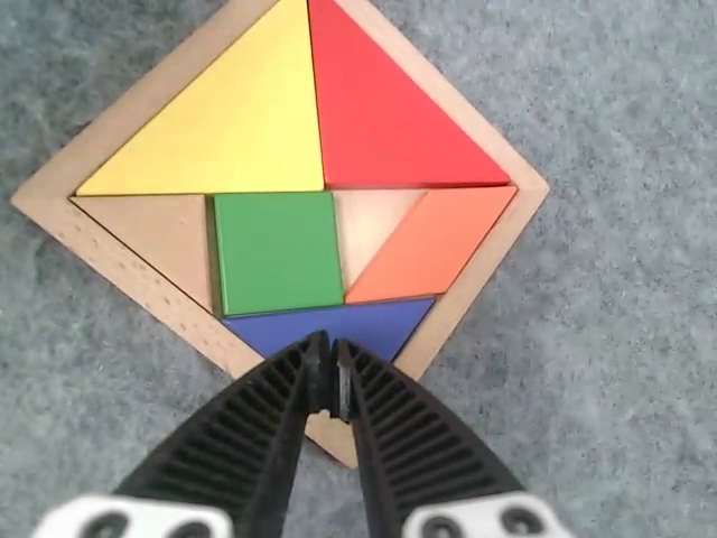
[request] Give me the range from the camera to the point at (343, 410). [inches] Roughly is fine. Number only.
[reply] 5
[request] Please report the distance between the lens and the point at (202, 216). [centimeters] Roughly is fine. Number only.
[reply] 15
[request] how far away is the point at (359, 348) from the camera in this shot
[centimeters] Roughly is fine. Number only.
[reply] 12
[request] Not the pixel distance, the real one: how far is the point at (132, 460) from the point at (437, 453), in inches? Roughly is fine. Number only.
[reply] 4
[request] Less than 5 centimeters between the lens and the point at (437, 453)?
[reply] No
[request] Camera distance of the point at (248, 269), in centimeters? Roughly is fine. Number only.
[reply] 15
